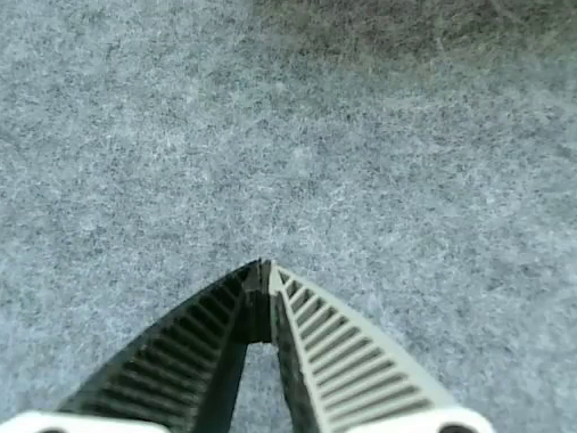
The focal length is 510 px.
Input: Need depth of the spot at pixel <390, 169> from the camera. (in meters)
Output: 0.142 m.
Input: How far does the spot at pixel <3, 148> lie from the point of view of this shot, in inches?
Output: 6.0 in.
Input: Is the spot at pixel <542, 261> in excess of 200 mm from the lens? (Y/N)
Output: N.
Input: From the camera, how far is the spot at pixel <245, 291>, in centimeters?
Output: 11.8 cm.
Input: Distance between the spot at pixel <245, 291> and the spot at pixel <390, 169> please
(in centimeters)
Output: 5.4 cm.
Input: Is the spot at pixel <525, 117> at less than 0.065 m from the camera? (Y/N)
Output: N.
